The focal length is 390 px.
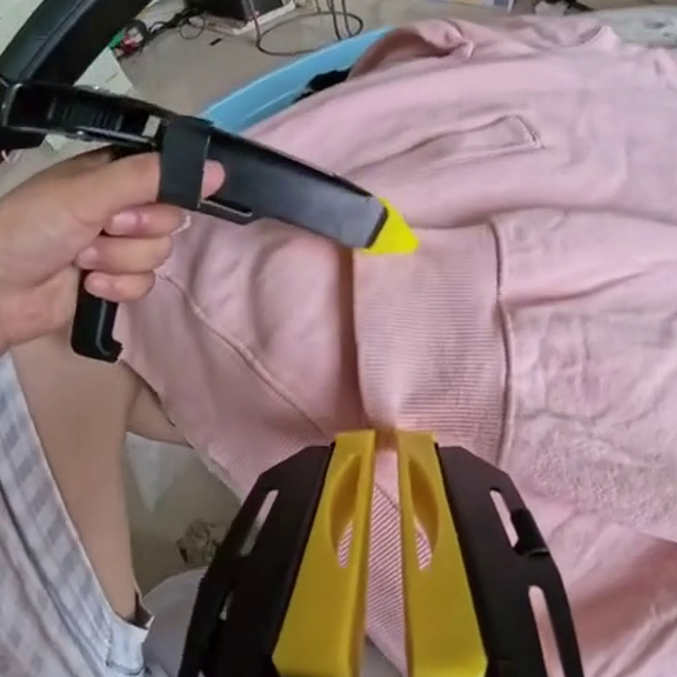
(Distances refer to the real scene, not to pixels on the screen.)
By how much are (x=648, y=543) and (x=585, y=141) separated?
0.248 meters

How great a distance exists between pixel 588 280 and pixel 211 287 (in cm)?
19.4

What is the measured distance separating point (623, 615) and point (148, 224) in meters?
0.266

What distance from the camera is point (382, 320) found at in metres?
0.176

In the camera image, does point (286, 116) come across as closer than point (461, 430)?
No

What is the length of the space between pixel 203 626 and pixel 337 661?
0.027 metres

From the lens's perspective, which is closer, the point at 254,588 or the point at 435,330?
the point at 254,588

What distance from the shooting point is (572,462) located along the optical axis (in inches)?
5.64

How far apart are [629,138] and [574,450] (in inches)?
9.54

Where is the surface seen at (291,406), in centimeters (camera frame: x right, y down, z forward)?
(-2.3, 3.1, 18.5)

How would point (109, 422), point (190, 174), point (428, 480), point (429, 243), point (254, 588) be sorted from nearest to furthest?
point (254, 588) < point (428, 480) < point (190, 174) < point (429, 243) < point (109, 422)

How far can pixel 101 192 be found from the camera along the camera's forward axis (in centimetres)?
12.9

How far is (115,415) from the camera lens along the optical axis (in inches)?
10.33

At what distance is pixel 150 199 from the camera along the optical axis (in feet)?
0.458

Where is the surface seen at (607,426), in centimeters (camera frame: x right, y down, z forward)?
(11.9, 3.3, 14.4)

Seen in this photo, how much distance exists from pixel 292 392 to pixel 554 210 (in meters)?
0.166

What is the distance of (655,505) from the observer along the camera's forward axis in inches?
4.95

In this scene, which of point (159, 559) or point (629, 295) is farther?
point (159, 559)

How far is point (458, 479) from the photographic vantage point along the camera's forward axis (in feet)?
0.299

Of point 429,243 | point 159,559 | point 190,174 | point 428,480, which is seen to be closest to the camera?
point 428,480

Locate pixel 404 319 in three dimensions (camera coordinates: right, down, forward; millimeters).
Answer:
(29, -9, 176)

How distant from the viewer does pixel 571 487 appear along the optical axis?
0.140 meters

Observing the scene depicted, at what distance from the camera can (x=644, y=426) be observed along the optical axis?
0.461ft
